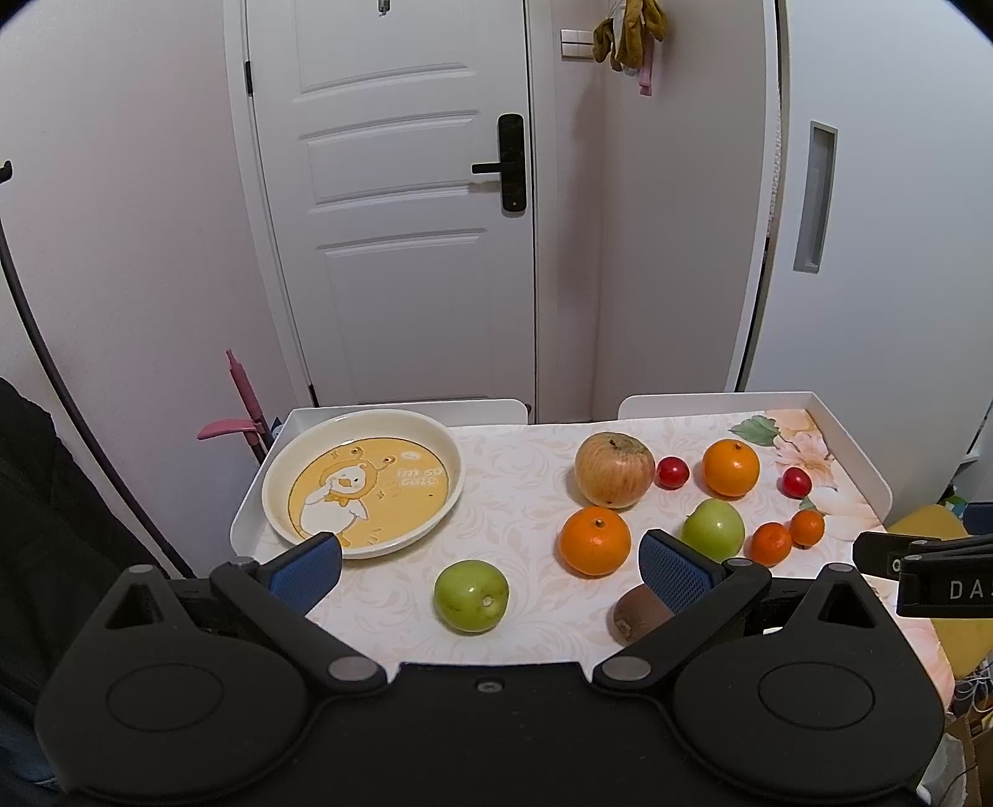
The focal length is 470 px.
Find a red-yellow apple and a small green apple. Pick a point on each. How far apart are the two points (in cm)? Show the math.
Red-yellow apple: at (613, 469), depth ≈ 38.6 cm
Small green apple: at (470, 596), depth ≈ 30.7 cm
Offset in the image plane ≈ 14.3 cm
Depth offset = 38.6 - 30.7 = 7.9 cm
Distance = √(offset in the image plane² + depth offset²) = √(14.3² + 7.9²) = 16.3 cm
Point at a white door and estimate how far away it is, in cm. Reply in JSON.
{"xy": [398, 205], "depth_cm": 114.9}
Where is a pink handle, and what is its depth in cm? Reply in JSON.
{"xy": [245, 396], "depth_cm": 60.1}
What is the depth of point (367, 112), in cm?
98.3
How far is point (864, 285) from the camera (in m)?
0.48
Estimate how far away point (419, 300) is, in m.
1.32
